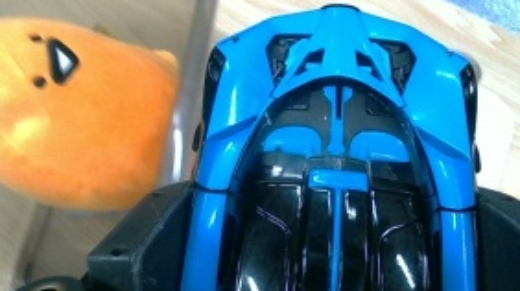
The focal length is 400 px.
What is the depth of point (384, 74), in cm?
8.8
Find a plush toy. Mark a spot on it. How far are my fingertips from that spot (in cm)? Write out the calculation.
Where the fingertips would meet: pixel (316, 214), depth ≈ 11.2 cm
Plush toy: pixel (59, 94), depth ≈ 21.3 cm
Forward = object depth − fingertip depth = 21.3 − 11.2 = 10.1 cm
Right of the fingertips ≈ -12.9 cm
Down from the fingertips ≈ -5.8 cm
Straight-line distance = √(forward² + right² + down²) = √(10.1² + (-12.9)² + (-5.8)²) = 17.4 cm
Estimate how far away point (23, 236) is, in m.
0.295
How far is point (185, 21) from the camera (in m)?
0.406
